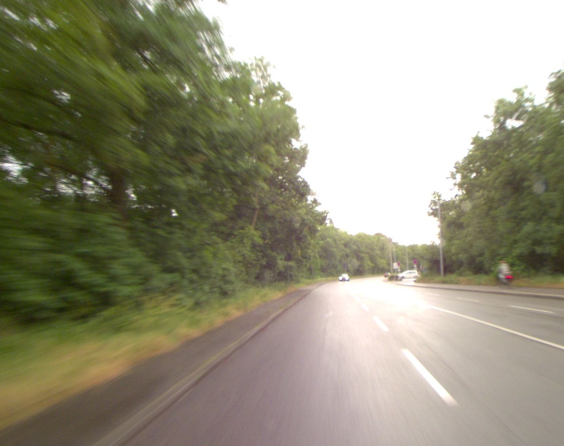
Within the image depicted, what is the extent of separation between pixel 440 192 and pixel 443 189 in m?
0.52

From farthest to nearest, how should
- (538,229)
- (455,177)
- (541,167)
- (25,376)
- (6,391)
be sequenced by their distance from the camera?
(455,177) > (538,229) > (541,167) > (25,376) > (6,391)

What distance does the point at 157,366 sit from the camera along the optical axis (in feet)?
24.9

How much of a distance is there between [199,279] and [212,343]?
5.37 meters

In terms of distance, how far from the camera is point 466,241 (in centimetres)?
4011

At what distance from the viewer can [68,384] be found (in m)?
5.87

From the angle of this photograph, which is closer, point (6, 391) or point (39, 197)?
point (6, 391)

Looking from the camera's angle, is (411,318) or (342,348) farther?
(411,318)

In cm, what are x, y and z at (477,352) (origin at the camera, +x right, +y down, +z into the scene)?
(378, 247, 787)

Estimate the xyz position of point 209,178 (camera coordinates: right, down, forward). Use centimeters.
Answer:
(-240, -150, 1620)

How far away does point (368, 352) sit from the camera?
28.1 ft

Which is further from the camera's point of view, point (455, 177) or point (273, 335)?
point (455, 177)

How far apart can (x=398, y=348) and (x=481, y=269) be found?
1367 inches

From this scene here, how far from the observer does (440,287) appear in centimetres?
3693

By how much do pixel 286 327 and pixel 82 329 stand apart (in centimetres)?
542

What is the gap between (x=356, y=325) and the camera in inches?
506

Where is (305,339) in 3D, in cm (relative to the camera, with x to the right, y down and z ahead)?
(62, 278, 1029)

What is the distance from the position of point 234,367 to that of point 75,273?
3853 mm

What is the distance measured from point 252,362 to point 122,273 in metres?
4.20

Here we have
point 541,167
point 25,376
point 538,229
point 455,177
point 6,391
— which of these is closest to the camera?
point 6,391

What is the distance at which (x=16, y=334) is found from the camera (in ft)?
27.9

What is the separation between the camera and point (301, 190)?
102 feet

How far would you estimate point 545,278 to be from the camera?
85.5ft
